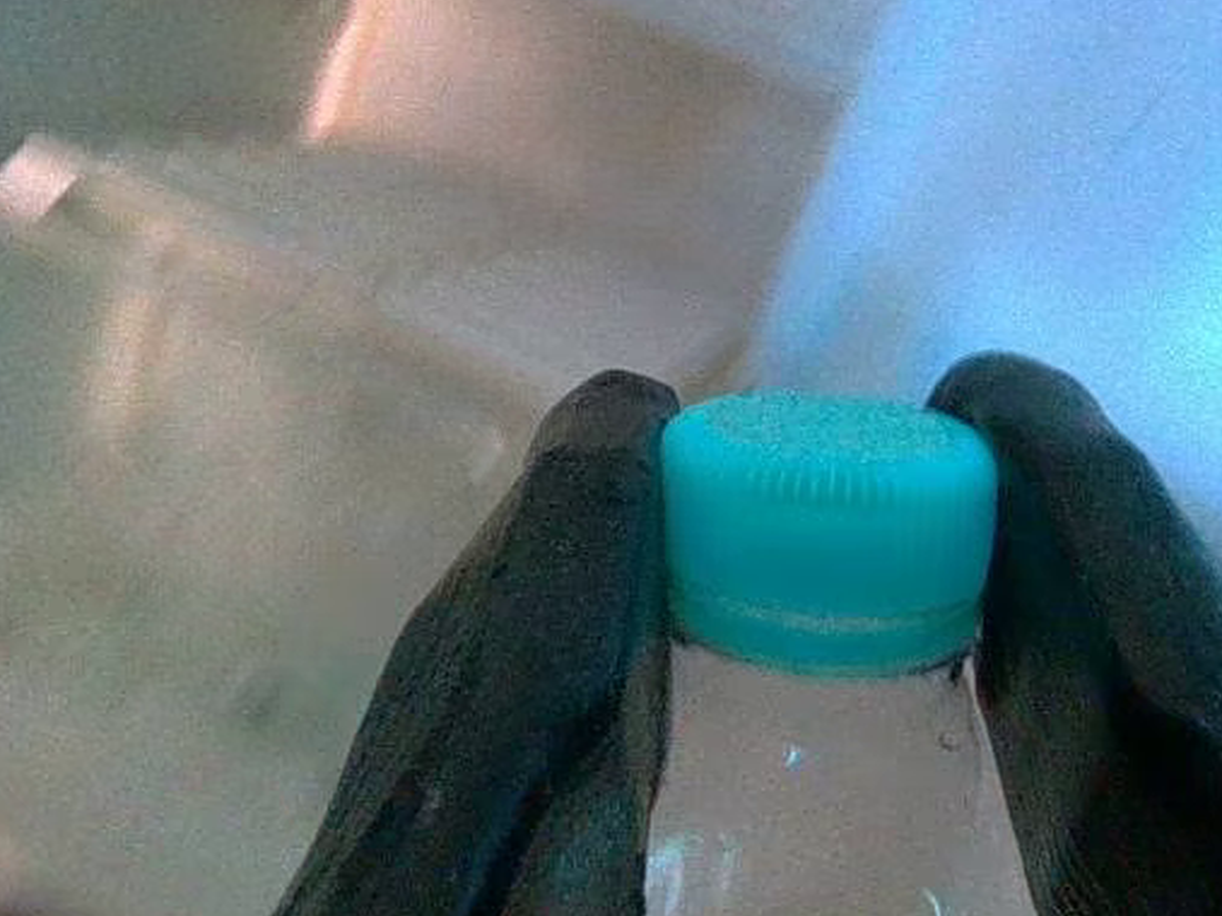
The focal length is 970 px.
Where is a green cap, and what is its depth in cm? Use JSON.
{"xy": [830, 521], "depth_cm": 7.4}
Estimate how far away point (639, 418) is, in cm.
8.5
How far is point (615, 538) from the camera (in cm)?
6.8
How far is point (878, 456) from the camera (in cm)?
7.7
